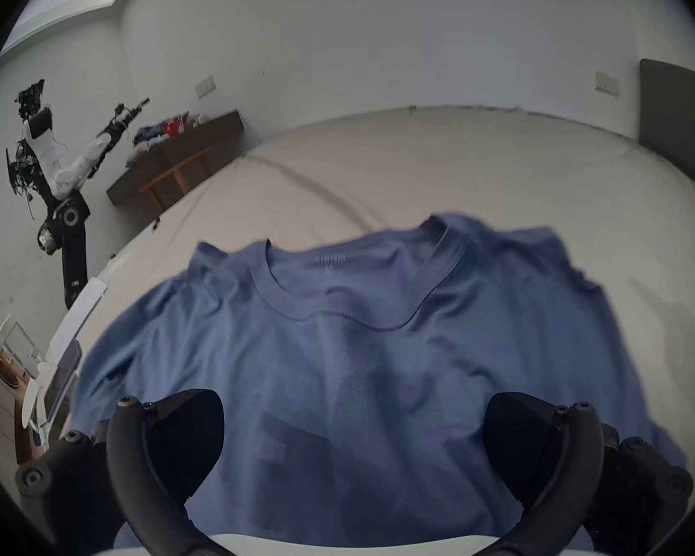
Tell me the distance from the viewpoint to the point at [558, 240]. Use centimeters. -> 14.5
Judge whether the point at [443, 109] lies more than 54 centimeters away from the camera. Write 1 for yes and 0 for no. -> 1
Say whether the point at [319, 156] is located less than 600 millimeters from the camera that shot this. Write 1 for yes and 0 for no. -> 1
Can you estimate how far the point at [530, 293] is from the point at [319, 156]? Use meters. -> 0.490
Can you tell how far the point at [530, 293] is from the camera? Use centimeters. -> 12.5
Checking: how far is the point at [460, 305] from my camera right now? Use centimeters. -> 13.3
